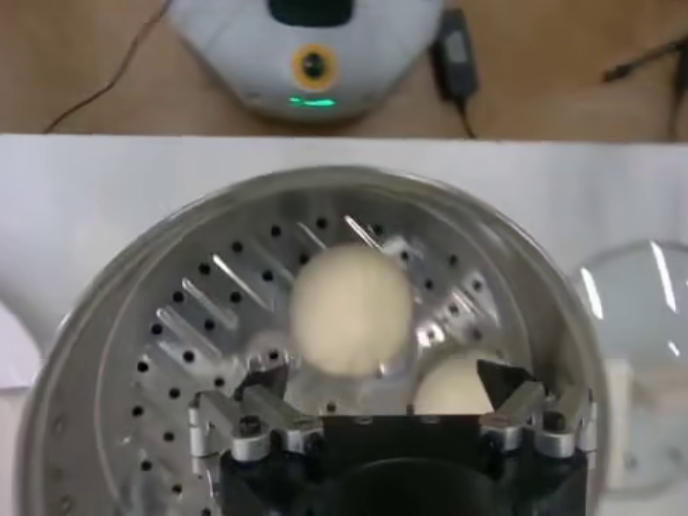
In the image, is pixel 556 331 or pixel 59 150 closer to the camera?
pixel 556 331

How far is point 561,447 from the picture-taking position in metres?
0.143

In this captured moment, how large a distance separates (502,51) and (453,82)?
0.605ft

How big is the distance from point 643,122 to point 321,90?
97.8cm

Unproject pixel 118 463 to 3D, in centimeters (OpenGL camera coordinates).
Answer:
(-13.7, -12.5, -28.4)

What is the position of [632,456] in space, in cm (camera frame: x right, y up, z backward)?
(32.4, -22.2, -49.5)

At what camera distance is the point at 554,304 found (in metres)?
0.244

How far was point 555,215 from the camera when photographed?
1.495 ft

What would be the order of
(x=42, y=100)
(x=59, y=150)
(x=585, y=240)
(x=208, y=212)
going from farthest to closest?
1. (x=42, y=100)
2. (x=585, y=240)
3. (x=59, y=150)
4. (x=208, y=212)

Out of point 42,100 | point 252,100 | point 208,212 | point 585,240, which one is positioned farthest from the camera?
point 42,100

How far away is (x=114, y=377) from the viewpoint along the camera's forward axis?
273 mm

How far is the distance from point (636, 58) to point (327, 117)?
941 mm

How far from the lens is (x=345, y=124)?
1159mm

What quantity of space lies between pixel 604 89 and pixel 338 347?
135.7cm

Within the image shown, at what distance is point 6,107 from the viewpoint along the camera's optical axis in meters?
1.062

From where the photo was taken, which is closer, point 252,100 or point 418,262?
point 418,262

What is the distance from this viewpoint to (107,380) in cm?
27.1

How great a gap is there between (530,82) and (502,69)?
88 mm

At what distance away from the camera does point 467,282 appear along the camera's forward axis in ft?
0.973

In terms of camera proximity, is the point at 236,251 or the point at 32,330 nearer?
the point at 236,251

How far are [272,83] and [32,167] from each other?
1.981ft

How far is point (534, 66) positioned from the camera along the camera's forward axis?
4.015ft

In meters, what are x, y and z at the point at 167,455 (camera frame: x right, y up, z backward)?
(-0.109, -0.122, -0.288)
